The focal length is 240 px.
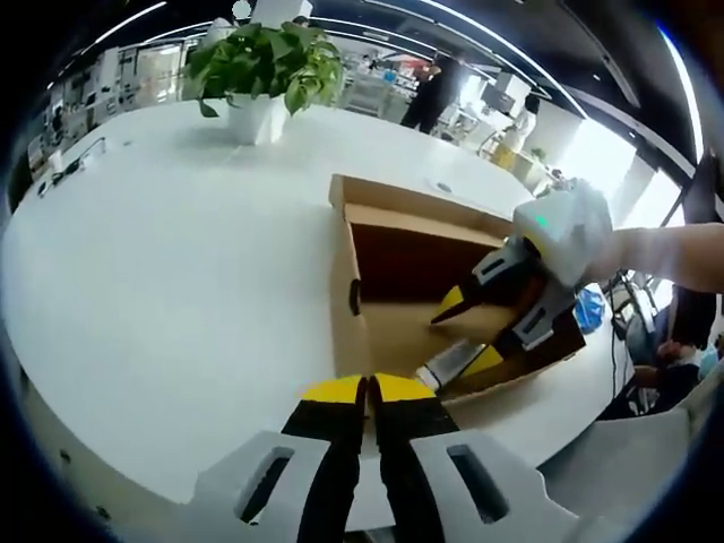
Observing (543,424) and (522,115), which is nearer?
(543,424)

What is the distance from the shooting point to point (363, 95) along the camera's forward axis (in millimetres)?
2417

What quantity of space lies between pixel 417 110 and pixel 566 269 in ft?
9.03

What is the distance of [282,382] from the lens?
18.0 centimetres

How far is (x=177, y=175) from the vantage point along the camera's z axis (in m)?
0.31

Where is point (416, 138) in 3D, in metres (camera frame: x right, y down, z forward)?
(0.185, -0.525, 0.843)

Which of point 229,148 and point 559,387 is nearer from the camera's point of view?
point 559,387

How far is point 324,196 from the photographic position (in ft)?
1.23

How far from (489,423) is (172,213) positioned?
49.6 cm

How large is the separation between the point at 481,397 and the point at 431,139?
1010mm

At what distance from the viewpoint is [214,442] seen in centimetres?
12.3

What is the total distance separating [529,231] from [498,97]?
13.476ft

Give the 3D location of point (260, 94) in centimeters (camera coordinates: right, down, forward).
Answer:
(-21.6, -34.5, 33.9)

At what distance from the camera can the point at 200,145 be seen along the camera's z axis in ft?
1.31

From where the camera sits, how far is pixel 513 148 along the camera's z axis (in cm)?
215.2

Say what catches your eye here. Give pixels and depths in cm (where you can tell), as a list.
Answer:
- leafy potted plant (264, 70)
- big glossy white table (170, 260): 21.1 cm

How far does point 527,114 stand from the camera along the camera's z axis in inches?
69.70

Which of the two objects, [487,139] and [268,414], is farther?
[487,139]
